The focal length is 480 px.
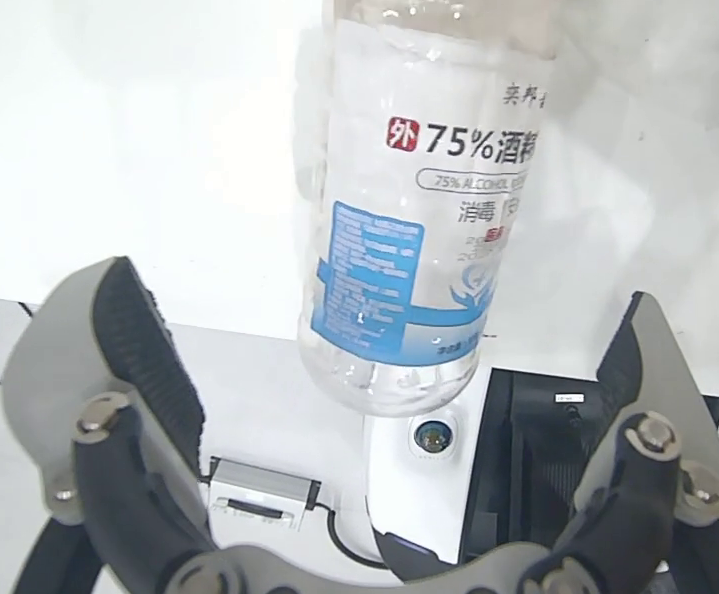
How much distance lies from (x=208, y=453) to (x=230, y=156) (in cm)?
118.7

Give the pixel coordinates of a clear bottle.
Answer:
(423,161)

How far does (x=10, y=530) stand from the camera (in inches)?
57.11

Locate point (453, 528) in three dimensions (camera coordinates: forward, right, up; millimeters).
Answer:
(727, 142, -350)

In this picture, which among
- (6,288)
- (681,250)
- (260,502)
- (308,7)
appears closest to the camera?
(308,7)

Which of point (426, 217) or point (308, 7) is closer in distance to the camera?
point (426, 217)

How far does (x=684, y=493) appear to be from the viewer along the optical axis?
0.07 m

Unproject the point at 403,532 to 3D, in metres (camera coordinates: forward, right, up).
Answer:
(0.768, 0.070, -0.374)

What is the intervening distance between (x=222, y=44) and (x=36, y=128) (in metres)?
0.09

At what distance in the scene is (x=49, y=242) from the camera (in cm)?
21.9

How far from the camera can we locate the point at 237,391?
1.13 metres

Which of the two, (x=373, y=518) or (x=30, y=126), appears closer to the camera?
(x=30, y=126)

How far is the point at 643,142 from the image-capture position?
0.548ft

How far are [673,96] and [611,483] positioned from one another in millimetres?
148

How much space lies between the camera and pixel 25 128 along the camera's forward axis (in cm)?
19.0

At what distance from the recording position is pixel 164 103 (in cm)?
17.7

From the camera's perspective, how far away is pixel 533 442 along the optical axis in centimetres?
68.4
